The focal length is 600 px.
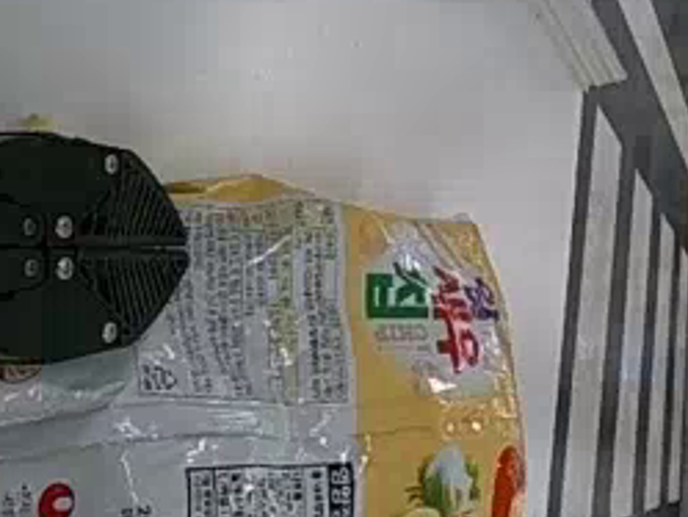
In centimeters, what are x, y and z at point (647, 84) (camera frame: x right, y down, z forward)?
(221.2, -126.7, 421.3)

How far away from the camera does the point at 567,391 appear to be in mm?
2881

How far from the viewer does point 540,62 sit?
0.53 metres

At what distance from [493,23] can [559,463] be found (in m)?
2.76

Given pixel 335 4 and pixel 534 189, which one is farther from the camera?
pixel 534 189

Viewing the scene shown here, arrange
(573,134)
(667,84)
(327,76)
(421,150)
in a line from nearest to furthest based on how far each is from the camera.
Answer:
(327,76)
(421,150)
(573,134)
(667,84)

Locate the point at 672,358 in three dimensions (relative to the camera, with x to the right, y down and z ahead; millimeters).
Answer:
(2782, 841, 4945)

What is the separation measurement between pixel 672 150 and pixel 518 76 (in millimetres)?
5207

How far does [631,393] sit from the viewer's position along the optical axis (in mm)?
3872

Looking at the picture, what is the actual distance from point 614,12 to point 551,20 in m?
3.52

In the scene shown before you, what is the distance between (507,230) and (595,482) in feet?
10.79

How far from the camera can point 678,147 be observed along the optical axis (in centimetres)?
514.9

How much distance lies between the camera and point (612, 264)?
345.3cm

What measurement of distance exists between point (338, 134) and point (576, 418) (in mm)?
3045

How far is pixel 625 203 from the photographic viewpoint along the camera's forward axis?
12.177ft

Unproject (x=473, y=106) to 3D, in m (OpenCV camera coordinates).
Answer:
(0.096, -0.112, 0.433)

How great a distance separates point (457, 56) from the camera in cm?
41.3

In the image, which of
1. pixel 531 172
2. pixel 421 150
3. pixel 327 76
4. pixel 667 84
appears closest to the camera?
pixel 327 76

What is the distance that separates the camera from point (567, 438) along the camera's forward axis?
2.89 m

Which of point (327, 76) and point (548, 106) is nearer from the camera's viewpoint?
point (327, 76)

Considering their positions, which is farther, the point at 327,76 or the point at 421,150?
the point at 421,150

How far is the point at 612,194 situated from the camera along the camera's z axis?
3.44 m

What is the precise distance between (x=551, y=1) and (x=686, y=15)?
6.20 metres
